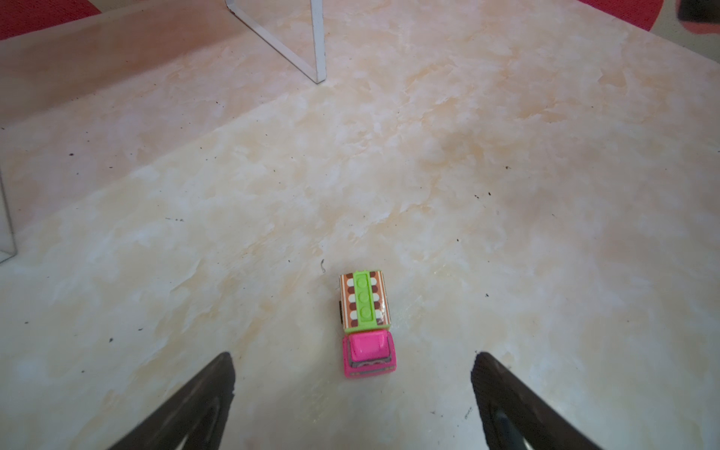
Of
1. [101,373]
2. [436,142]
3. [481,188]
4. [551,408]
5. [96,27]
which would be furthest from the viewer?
[96,27]

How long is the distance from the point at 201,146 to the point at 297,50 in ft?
0.539

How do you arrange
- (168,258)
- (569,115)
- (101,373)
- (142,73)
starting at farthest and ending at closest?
(142,73)
(569,115)
(168,258)
(101,373)

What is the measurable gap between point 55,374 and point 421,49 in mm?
412

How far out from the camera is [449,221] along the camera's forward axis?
0.198 meters

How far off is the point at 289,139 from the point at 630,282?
0.933ft

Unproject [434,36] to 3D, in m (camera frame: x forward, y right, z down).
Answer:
(0.322, 0.102, -0.218)

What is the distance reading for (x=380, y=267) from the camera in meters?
0.179

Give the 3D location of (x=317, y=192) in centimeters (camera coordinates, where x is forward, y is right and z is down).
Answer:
(20.8, -3.1, -2.1)

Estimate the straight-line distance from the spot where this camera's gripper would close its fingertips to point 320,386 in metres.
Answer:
0.067

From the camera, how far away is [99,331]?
0.157 metres

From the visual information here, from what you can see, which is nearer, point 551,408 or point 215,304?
point 551,408

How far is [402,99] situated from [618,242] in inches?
8.41

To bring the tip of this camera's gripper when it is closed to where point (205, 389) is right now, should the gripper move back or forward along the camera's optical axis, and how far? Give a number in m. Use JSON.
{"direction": "back", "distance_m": 0.018}

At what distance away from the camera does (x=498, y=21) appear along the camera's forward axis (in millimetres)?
342

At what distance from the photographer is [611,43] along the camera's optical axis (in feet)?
1.054

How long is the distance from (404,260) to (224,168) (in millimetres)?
169

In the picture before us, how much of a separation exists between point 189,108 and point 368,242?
0.735 feet

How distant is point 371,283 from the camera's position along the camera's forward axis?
0.141 m

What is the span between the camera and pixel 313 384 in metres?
0.146

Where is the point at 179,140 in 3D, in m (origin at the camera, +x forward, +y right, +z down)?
(0.233, -0.162, -0.068)

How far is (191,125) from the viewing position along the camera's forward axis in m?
0.242

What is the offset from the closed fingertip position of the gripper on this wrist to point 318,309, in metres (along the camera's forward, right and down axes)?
(0.071, -0.023, 0.004)

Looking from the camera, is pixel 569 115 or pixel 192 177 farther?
pixel 569 115

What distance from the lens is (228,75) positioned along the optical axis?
279 millimetres

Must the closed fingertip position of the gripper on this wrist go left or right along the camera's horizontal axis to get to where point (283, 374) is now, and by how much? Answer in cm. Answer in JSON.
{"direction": "left", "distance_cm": 4.1}

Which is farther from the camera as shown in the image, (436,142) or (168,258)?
(436,142)
